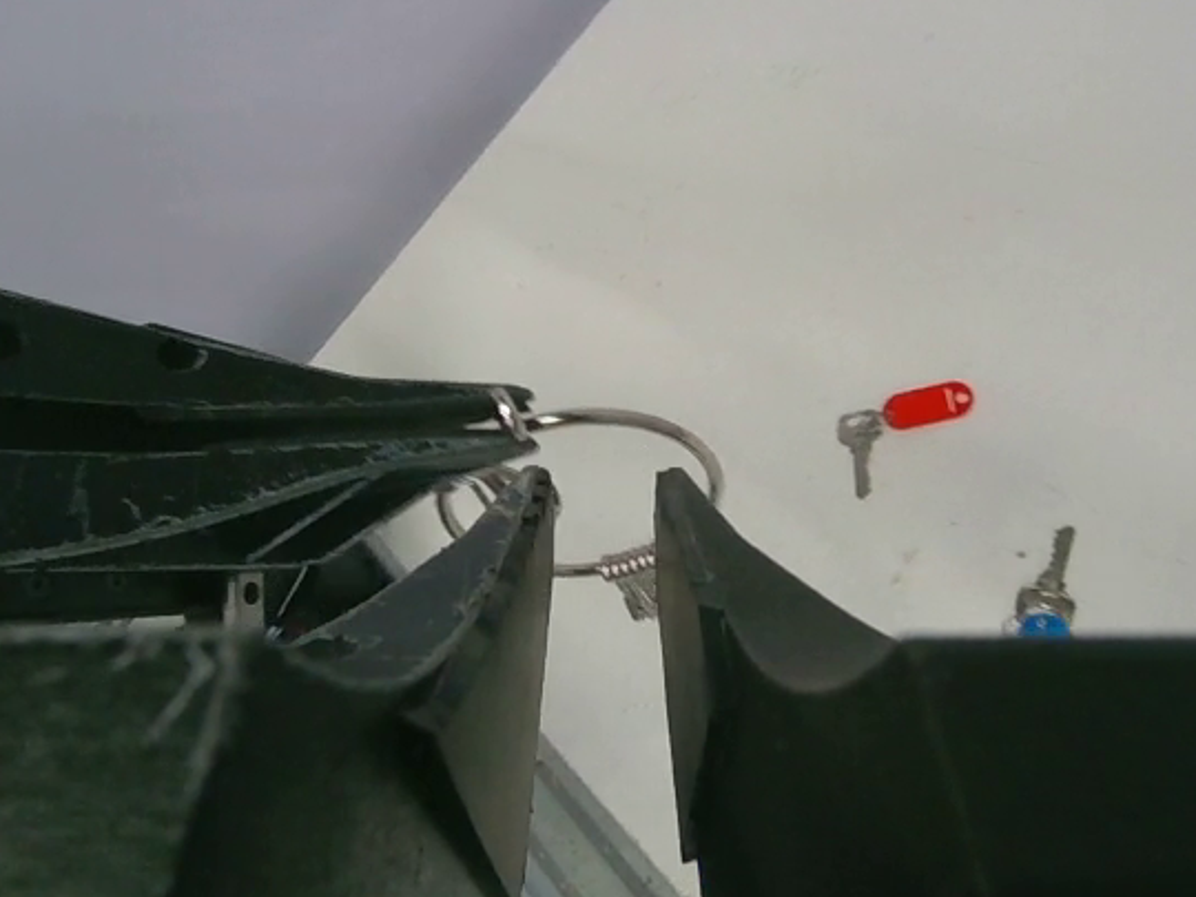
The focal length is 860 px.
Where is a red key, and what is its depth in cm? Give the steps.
Location: (942, 401)
Opposite edges: (883, 415), (972, 395)
Span in pixels = sqrt((972 - 883)**2 + (415 - 395)**2) = 91 px
Actual span ~ 4.8 cm
Depth = focal length * actual span / span in pixels = 860 * 4.8 / 91 = 45.4 cm
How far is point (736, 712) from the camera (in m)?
0.062
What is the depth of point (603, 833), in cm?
45.1
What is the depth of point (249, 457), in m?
0.184
